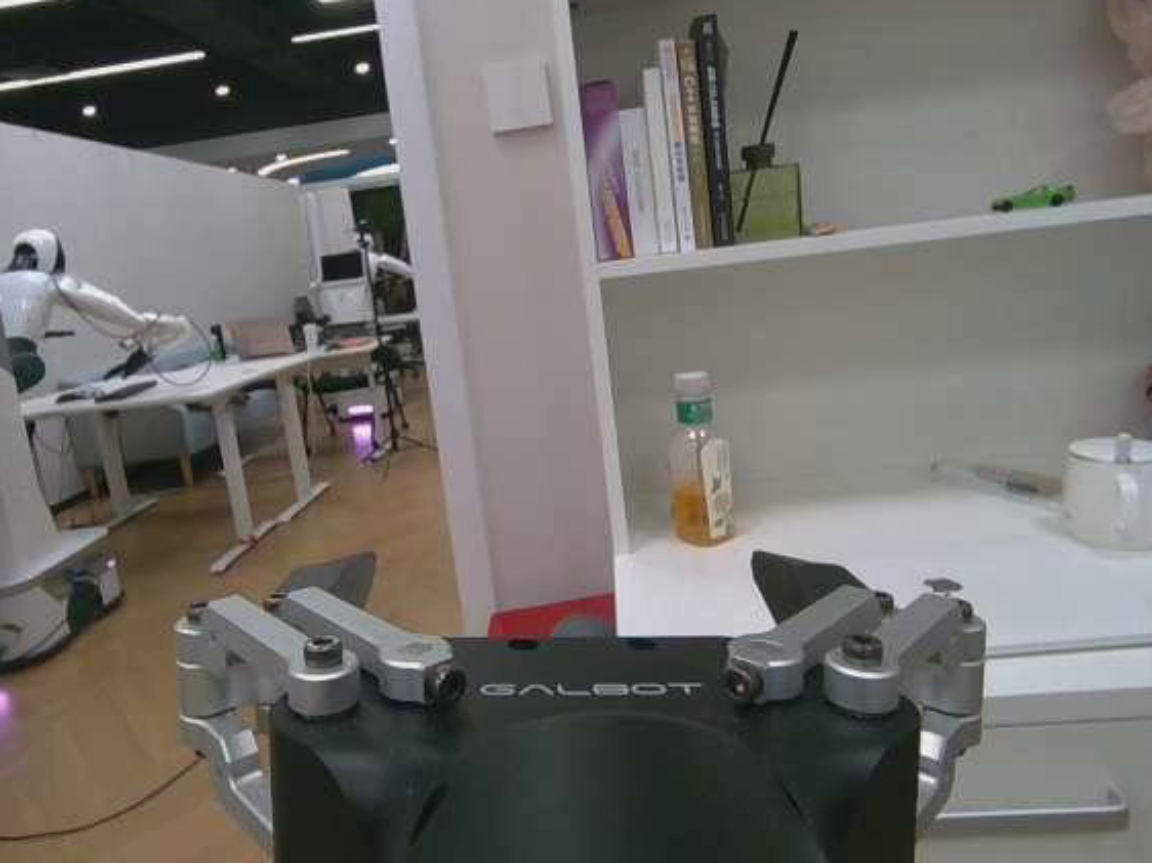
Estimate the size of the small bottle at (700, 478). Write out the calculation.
Real span ≈ 20.3 cm
Edge pixels: (693, 375), (705, 546)
Span in pixels = √((705 − 693)² + (546 − 375)²) = 171 px
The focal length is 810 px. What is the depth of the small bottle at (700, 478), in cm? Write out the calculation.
Depth = focal length × real span / span in pixels = 810 × 20.3 / 171 = 96.2 cm
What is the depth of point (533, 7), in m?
1.10
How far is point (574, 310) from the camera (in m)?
1.16
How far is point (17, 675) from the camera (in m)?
2.57
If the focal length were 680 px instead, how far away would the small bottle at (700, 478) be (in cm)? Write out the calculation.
Depth = focal length × real span / span in pixels = 680 × 20.3 / 171 = 80.7 cm
